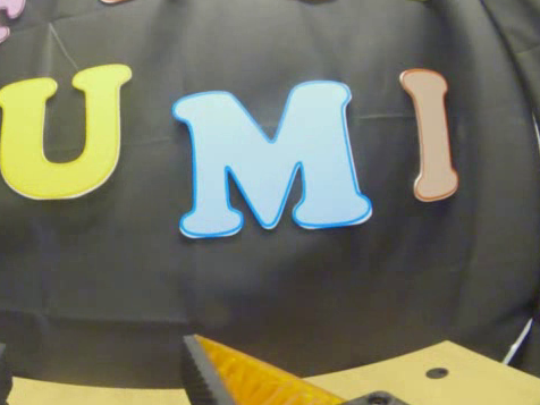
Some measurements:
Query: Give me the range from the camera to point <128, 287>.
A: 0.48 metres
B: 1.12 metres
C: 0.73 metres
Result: C
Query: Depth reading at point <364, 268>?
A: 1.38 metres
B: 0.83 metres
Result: B
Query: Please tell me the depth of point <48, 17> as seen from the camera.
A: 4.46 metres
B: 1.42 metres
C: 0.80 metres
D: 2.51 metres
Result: C
